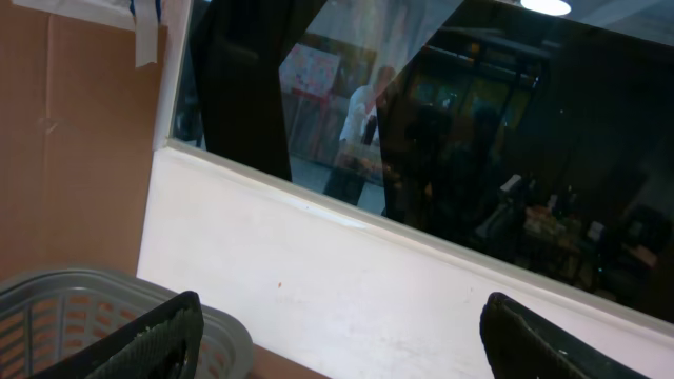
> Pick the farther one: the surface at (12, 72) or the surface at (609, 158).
I think the surface at (609, 158).
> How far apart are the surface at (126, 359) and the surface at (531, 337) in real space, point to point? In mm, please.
approx 81 mm
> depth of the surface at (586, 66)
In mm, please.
Around 553 mm.
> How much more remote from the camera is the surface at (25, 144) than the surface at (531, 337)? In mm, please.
By about 402 mm.
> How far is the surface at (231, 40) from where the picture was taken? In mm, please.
660 mm or so.
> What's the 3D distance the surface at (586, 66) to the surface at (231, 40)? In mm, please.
I'd say 629 mm.
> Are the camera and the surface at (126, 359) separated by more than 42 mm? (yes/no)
yes
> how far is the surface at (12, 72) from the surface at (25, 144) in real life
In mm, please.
About 99 mm.
